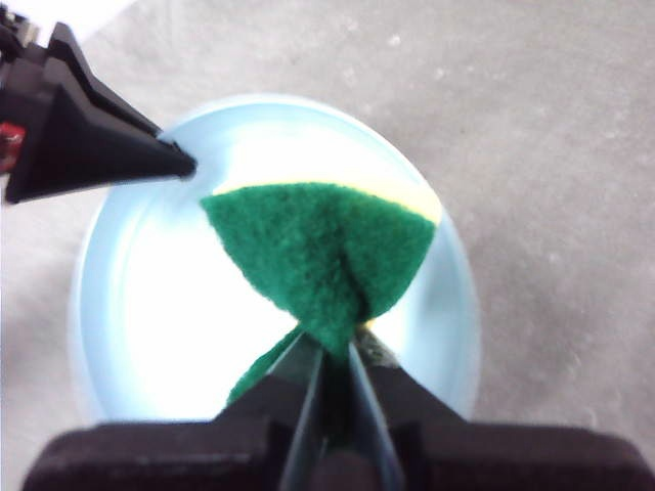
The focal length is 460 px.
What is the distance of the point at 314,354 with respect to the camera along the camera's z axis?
0.106 meters

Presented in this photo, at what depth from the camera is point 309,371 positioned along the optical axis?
0.317 ft

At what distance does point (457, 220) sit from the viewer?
0.395 meters

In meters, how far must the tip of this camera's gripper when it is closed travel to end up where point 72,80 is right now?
0.196

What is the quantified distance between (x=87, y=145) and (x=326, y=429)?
0.640 feet

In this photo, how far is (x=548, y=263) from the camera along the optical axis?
0.360 meters

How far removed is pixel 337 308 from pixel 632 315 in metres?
0.297

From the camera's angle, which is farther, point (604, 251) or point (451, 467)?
point (604, 251)

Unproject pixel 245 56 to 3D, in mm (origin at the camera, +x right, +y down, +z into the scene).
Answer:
(-111, -230, 568)

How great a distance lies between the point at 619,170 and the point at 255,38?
0.437 metres

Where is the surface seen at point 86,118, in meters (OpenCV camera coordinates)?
(-0.122, -0.062, 0.227)

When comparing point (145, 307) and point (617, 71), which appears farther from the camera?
point (617, 71)

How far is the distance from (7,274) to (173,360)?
1.008ft

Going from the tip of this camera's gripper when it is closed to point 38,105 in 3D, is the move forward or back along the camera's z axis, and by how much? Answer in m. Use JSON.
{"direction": "forward", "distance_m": 0.077}

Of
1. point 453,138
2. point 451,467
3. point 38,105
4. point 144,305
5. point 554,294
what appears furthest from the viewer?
point 453,138

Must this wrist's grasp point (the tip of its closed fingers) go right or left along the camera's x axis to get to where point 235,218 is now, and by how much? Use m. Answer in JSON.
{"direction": "left", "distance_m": 0.029}

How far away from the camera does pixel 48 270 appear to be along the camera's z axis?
45.8 centimetres

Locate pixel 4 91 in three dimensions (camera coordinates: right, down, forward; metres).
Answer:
(-0.145, -0.067, 0.202)

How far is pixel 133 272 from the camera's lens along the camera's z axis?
0.875ft

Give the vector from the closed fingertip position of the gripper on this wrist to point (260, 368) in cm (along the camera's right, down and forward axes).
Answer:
(-2.3, 1.2, 0.7)

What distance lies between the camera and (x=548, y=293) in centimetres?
34.9

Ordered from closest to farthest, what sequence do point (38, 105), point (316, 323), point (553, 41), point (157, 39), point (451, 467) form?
point (451, 467) → point (316, 323) → point (38, 105) → point (553, 41) → point (157, 39)

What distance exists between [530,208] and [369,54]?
0.262m

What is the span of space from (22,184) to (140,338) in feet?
0.340

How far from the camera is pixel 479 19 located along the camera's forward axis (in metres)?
0.520

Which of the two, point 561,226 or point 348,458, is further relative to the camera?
point 561,226

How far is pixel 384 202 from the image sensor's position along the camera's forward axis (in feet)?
0.434
